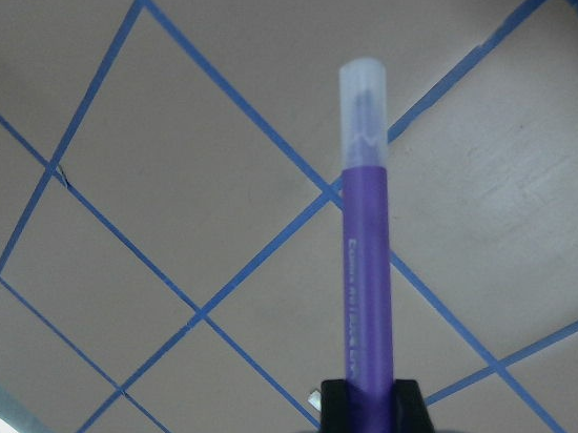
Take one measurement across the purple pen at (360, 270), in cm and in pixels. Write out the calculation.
Physical size ≈ 1.4 cm
Edge pixels: (344, 271), (389, 270)
Apparent size = √((389 - 344)² + (271 - 270)²) = 45 px
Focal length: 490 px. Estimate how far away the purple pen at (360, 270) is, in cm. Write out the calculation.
Distance = focal length · physical size / apparent size = 490 · 1.4 / 45 = 15.2 cm
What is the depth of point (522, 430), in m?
0.508
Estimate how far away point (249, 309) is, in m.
0.556
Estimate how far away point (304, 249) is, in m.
0.495
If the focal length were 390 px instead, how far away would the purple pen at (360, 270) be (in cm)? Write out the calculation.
Distance = focal length · physical size / apparent size = 390 · 1.4 / 45 = 12.1 cm
